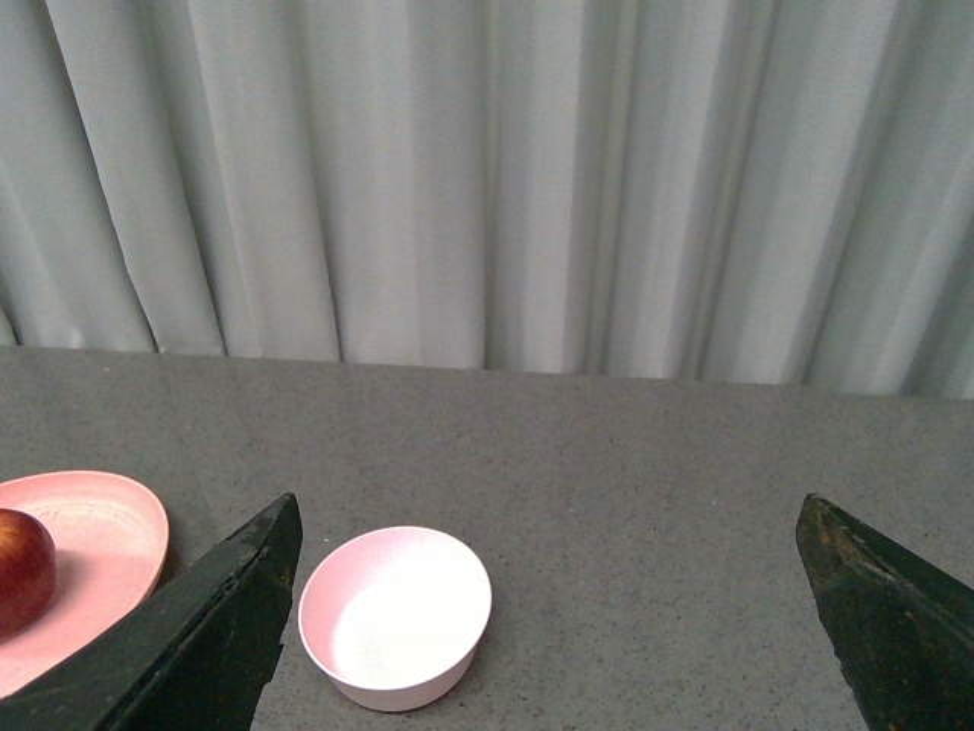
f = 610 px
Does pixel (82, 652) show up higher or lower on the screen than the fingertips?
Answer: Lower
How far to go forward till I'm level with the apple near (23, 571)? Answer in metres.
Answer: 0.198 metres
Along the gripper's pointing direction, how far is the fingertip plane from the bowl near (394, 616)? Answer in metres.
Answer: 0.210 metres
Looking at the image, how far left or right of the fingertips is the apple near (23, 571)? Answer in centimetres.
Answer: Left by 31.3 centimetres
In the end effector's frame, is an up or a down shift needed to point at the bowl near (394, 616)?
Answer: Down
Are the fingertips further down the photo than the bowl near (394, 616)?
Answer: No
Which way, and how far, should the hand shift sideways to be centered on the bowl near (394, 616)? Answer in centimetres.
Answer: Left by 7.5 centimetres
